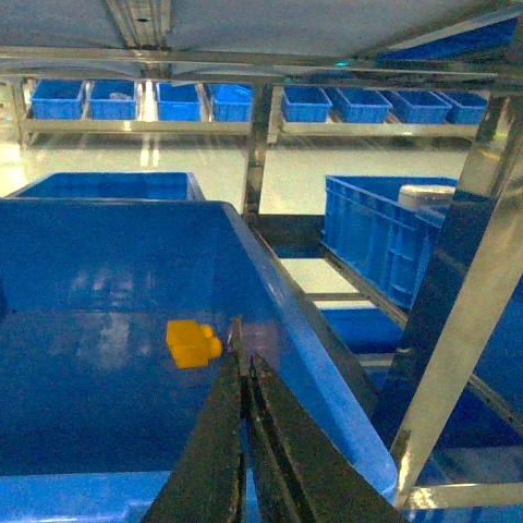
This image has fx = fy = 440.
Prompt: Determine if the blue bin at column 11, row 367 sits right or left of the orange-yellow block at column 192, row 342 in the picture.
Response: left

Prompt: Is the orange-yellow block at column 192, row 342 wider than 0.1 m in width? Answer yes or no.
Response: no

